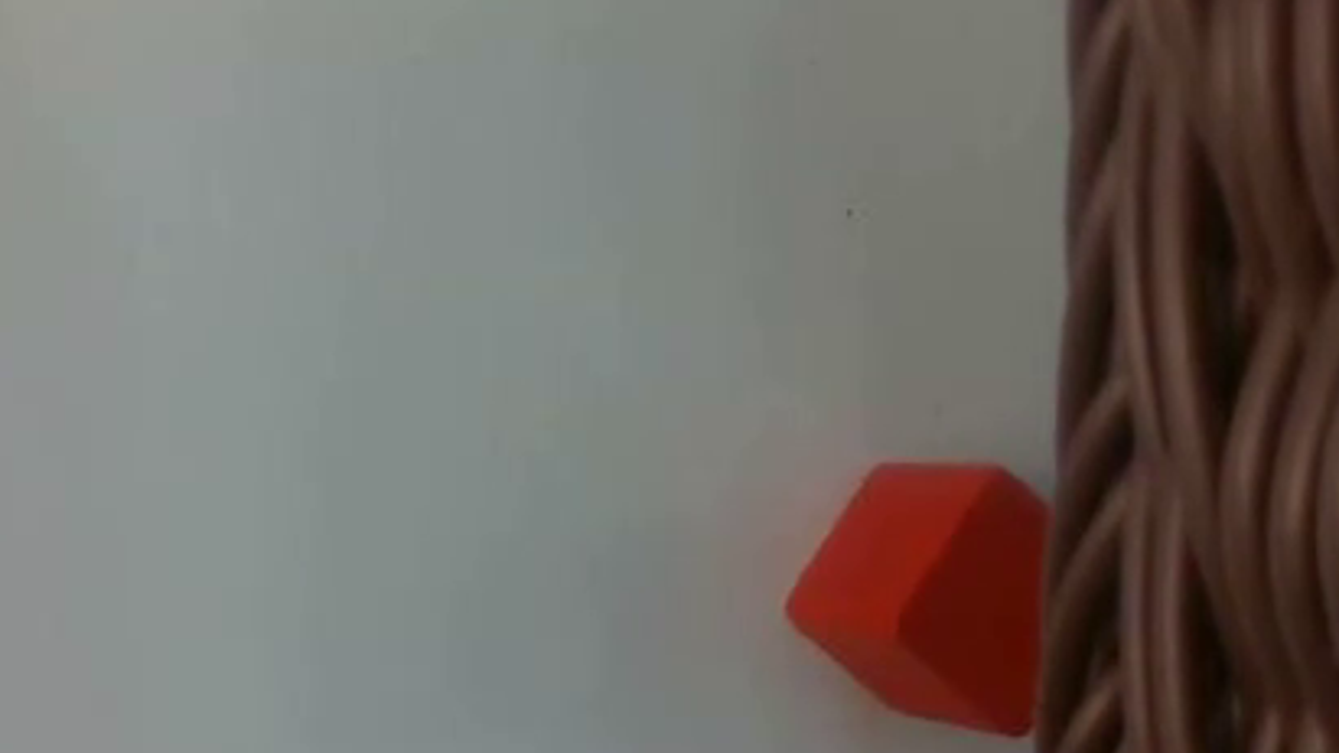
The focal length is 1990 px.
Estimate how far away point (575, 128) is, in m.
0.296
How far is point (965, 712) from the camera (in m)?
0.302
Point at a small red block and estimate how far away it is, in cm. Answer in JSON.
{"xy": [926, 598], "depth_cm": 29.5}
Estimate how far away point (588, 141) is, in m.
0.297
